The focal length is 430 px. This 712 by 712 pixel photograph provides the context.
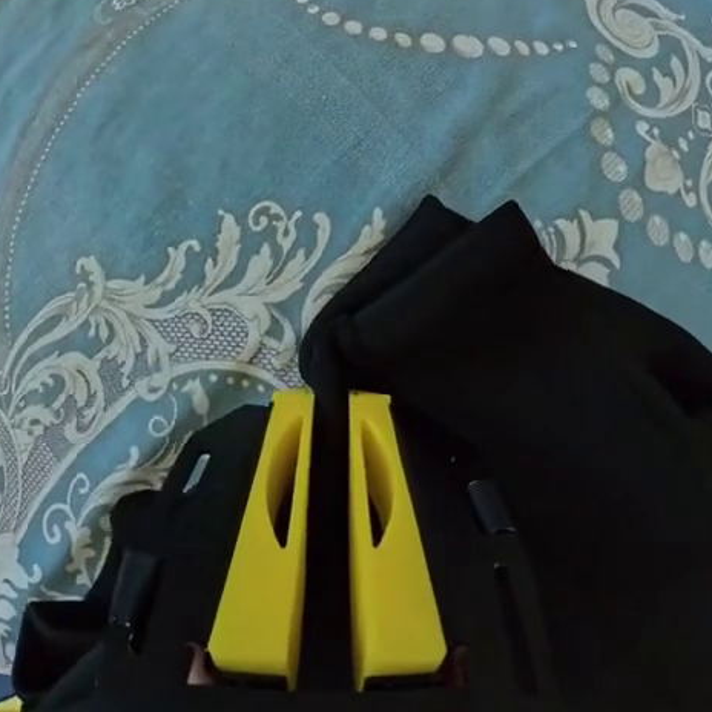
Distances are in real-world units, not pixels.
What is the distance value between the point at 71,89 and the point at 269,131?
0.121 meters

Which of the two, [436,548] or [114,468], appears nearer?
[436,548]

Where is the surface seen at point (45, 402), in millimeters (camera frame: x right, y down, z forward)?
(-145, 19, 169)

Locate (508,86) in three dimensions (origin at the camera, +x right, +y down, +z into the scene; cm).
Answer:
(7.8, -13.7, 18.9)

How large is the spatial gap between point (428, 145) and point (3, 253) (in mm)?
215

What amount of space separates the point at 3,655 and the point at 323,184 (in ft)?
1.023

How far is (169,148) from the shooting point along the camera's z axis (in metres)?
0.179

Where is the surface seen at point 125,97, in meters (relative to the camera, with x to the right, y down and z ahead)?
(-0.114, -0.135, 0.180)

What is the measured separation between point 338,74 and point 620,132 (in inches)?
5.86

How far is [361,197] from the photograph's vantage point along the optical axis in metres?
0.182

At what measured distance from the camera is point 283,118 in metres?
0.182

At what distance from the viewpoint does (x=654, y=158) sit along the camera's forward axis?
19.1 centimetres

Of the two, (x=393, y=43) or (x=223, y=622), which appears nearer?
(x=223, y=622)

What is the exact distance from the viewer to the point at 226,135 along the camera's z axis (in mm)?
181

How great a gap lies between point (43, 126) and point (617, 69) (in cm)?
31.6

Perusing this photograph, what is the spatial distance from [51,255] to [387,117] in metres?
0.171

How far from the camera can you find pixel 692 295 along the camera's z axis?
0.621 ft

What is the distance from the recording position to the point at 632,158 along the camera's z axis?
0.191 metres

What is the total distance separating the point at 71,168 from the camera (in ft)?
0.579

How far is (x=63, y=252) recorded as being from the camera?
174 mm

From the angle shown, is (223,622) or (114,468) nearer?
(223,622)
